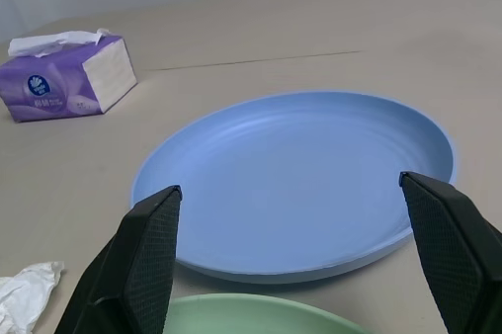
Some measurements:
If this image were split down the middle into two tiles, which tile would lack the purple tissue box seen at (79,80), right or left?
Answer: Right
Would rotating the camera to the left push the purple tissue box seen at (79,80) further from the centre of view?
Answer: No
